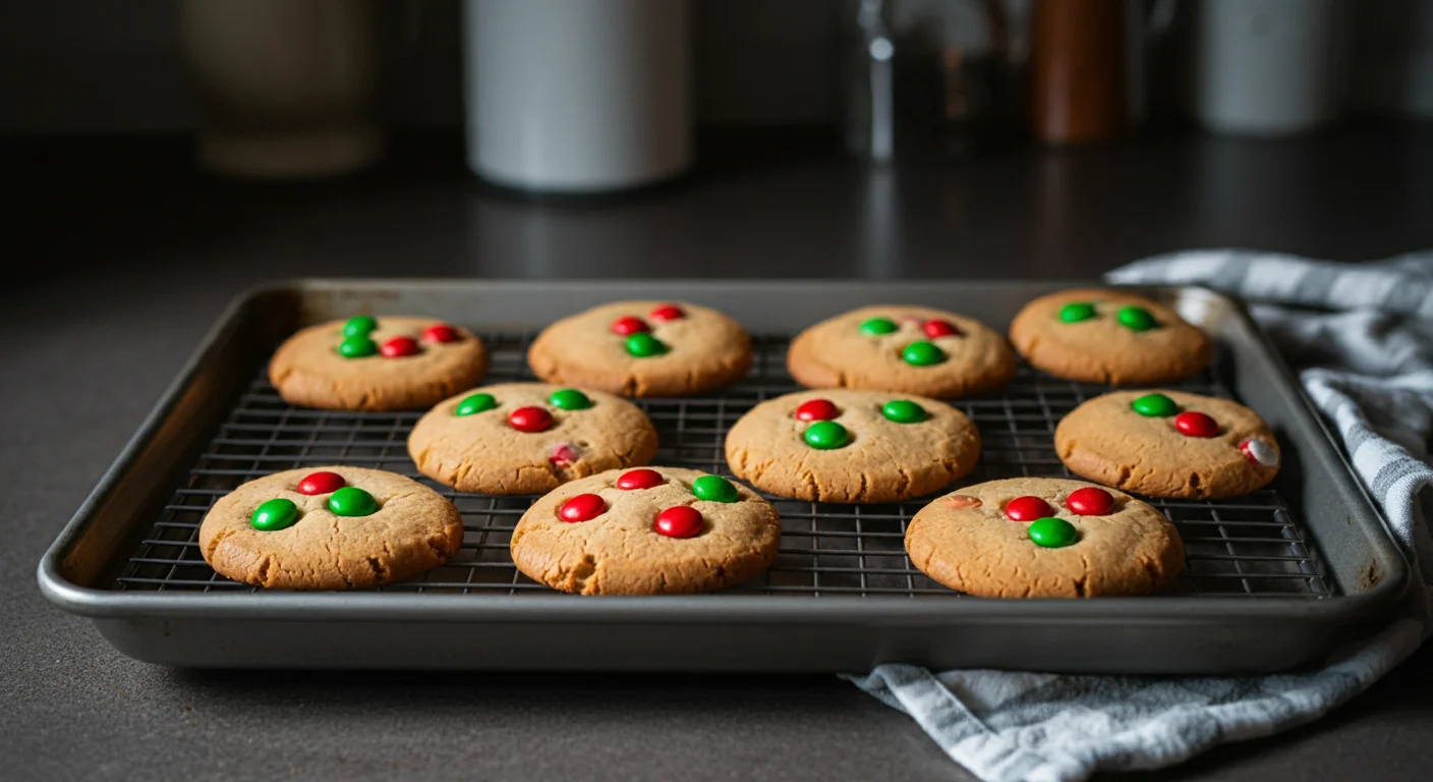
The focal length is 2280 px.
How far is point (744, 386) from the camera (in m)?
0.804
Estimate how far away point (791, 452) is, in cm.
70.8
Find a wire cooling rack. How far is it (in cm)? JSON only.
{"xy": [698, 445], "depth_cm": 75.2}
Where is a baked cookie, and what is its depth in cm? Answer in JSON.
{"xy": [648, 534], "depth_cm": 64.9}
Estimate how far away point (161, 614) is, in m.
0.603
